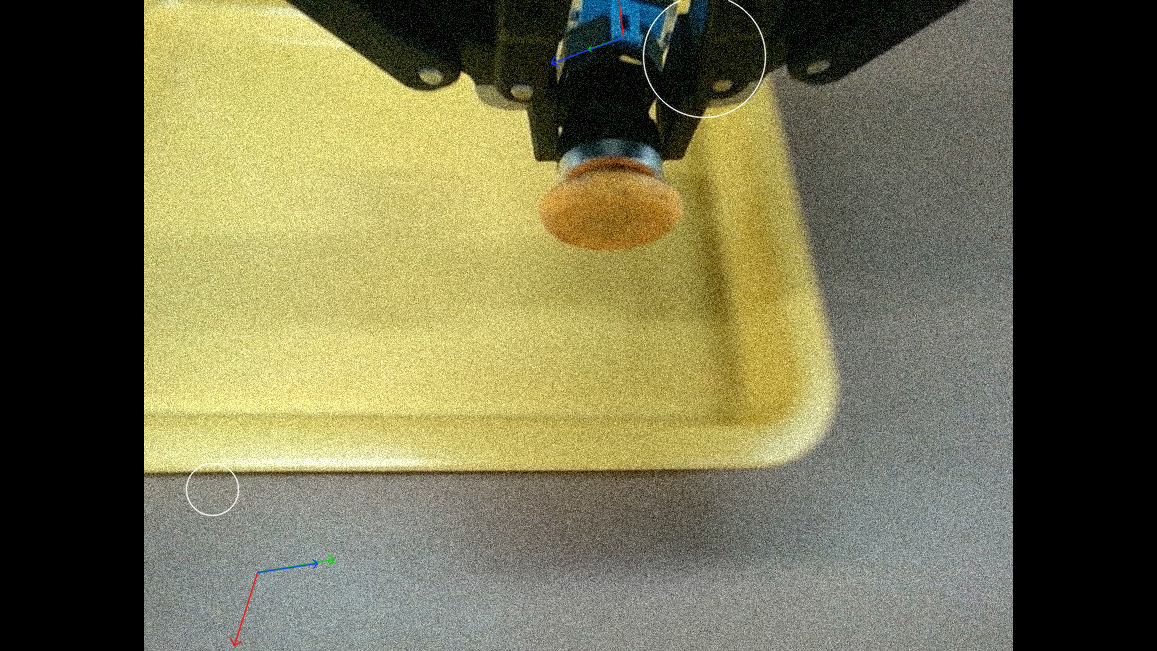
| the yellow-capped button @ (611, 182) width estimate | 37mm |
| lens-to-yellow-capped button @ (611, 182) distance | 126mm |
